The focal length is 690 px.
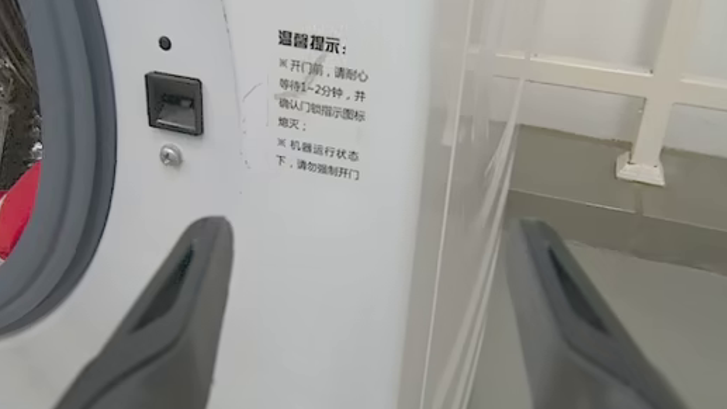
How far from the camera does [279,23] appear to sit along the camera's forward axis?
20.6 centimetres

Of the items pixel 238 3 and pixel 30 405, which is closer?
pixel 238 3

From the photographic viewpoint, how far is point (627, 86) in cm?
112.8

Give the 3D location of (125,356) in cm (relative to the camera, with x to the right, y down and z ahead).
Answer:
(-2.8, 1.8, 8.1)

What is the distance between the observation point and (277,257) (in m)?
0.247

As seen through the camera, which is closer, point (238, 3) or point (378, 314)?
point (238, 3)

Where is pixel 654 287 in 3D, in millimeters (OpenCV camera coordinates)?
(422, 121, 1012)

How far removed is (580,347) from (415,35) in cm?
13.4

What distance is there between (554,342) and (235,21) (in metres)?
0.159

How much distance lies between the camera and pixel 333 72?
208 millimetres

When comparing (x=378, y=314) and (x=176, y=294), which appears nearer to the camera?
(x=176, y=294)

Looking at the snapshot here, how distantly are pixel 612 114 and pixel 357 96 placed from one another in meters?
1.094

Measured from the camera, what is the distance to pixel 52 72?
259mm

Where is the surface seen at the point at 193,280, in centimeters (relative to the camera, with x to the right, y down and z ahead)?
(-2.3, 1.0, 9.3)

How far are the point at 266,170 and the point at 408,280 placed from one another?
0.201 feet

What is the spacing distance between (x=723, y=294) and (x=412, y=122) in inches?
37.75

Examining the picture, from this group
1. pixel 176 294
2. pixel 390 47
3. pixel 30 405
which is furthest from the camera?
pixel 30 405

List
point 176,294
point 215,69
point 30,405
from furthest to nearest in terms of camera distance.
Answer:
point 30,405 > point 215,69 > point 176,294

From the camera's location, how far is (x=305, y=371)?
0.268m

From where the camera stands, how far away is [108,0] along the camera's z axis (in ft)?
0.801

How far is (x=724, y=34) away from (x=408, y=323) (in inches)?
42.04

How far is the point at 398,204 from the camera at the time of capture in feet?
0.728

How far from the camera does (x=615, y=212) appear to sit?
3.497 feet
